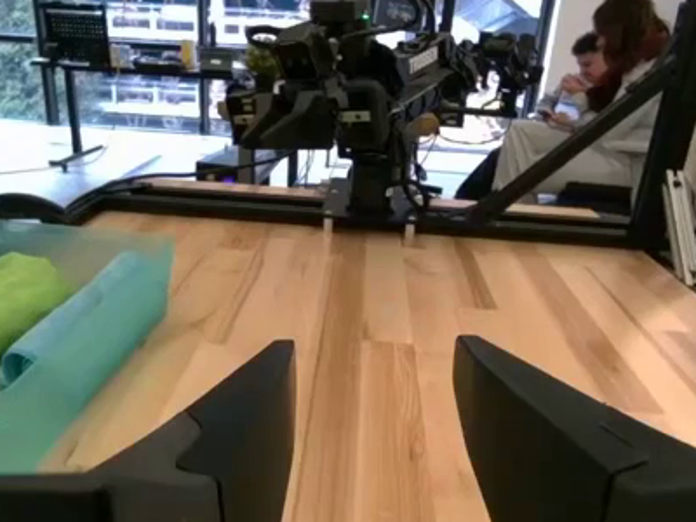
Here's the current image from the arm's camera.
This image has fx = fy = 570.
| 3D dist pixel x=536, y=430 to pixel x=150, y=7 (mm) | 4406 |
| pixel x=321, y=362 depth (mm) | 436 |
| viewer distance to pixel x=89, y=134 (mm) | 4315 |
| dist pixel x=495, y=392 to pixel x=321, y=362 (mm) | 357 |
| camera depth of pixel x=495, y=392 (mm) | 86 |
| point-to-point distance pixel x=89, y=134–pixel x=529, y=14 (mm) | 3322 |
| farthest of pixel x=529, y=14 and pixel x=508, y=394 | pixel x=529, y=14 |
